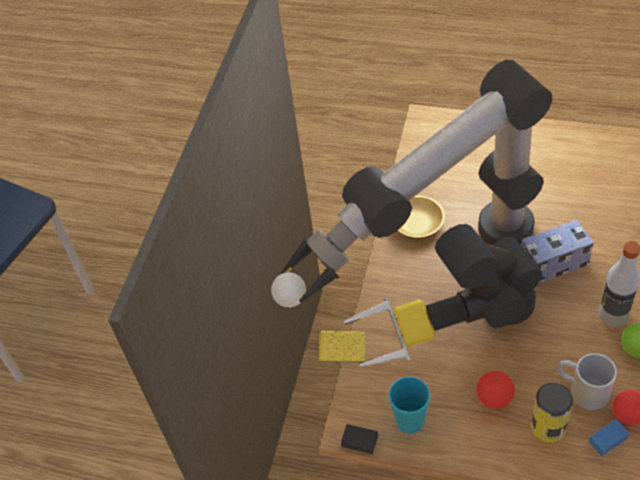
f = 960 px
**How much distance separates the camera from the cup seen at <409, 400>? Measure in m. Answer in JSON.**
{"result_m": 1.88}

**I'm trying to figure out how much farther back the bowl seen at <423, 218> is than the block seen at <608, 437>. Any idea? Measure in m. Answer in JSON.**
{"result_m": 0.39}

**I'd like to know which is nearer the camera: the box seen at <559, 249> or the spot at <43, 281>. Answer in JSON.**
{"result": "box seen at <559, 249>"}

